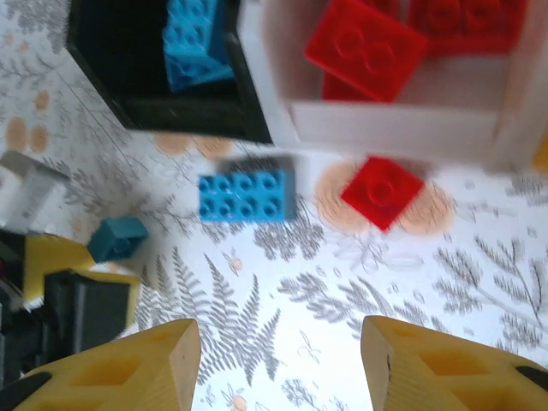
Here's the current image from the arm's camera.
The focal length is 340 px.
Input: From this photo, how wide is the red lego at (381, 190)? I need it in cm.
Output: 3.0cm
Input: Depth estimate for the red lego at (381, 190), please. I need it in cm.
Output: 17.4cm
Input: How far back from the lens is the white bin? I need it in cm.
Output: 17.5cm
